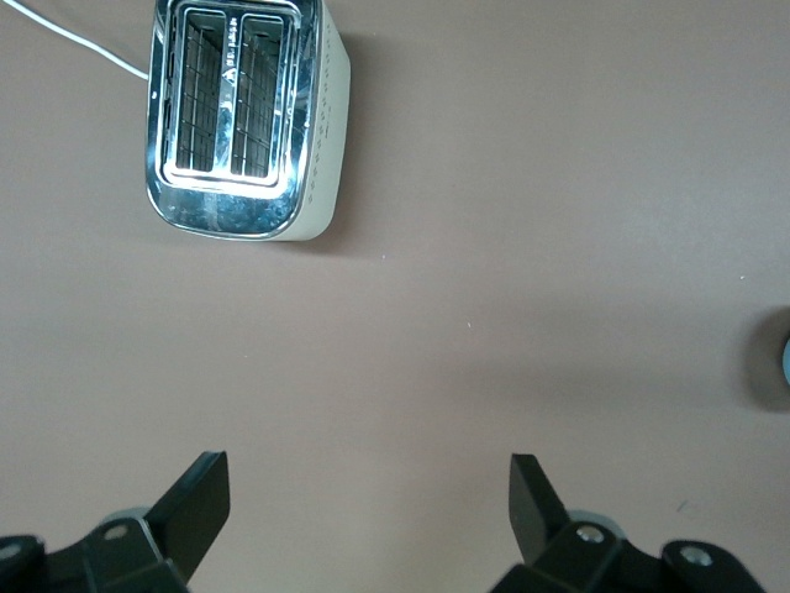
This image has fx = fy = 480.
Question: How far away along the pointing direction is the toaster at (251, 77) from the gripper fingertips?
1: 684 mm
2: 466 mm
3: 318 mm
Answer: 3

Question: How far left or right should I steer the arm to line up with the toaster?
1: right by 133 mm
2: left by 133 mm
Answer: 2

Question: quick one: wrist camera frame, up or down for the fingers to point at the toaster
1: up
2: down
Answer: 1

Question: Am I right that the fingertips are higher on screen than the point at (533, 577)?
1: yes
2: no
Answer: 1

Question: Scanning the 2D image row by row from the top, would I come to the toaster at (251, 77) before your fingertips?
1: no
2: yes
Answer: 2

